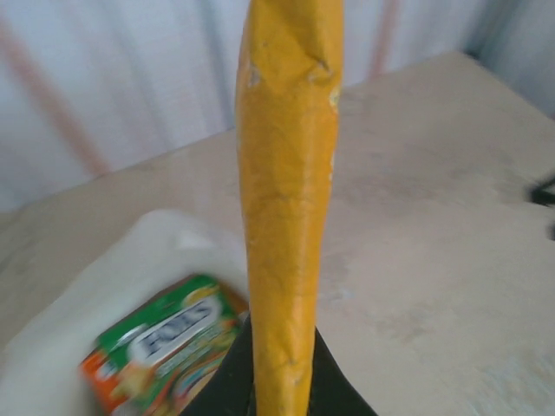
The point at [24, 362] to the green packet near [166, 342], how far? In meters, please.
0.119 m

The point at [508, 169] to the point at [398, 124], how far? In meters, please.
0.217 m

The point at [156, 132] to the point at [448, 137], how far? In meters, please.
0.565 m

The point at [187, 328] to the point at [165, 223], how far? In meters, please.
0.125 m

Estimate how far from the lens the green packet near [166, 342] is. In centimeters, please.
33.9 cm

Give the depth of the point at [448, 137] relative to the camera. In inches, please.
26.2 in

